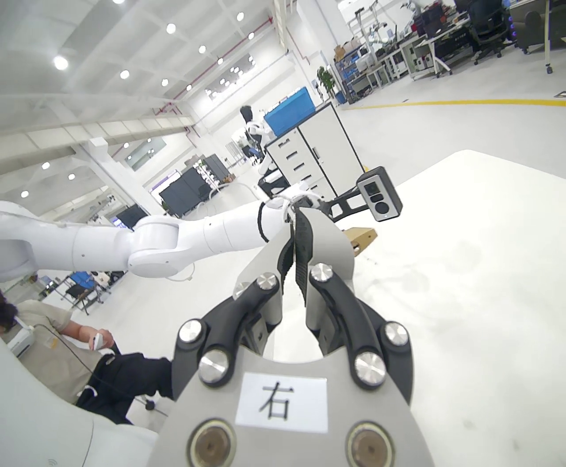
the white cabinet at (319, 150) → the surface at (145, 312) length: 3.44 m
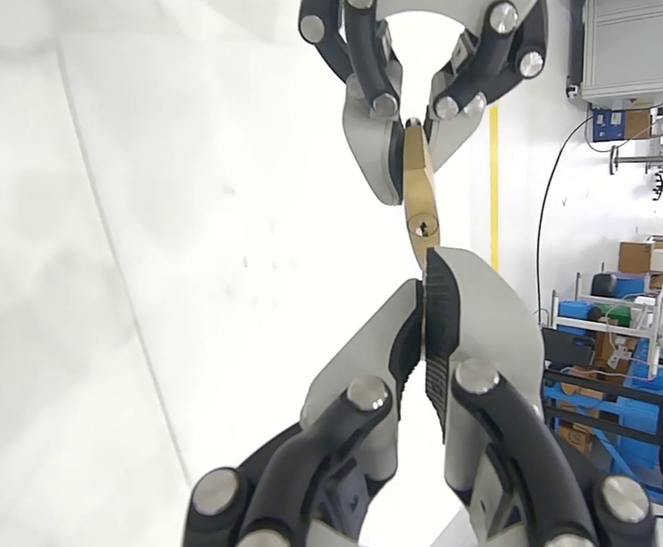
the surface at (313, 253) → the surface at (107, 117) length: 0.17 m
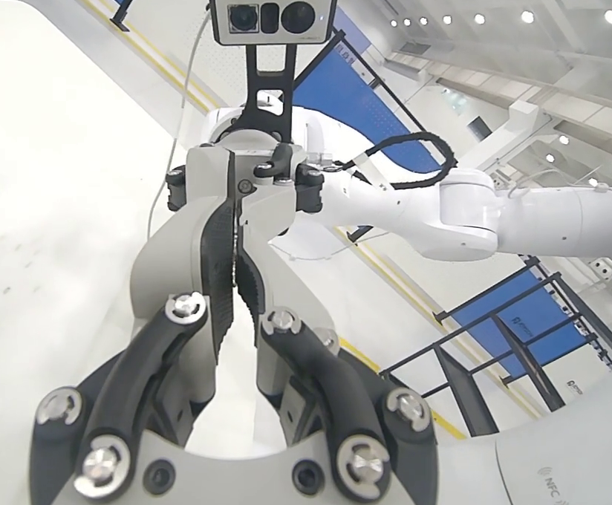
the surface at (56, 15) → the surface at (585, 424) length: 2.85 m
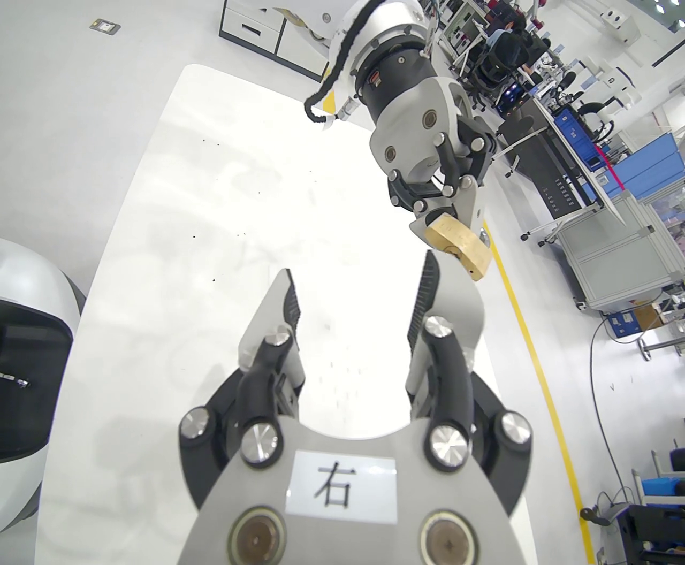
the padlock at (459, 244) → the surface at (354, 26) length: 0.17 m
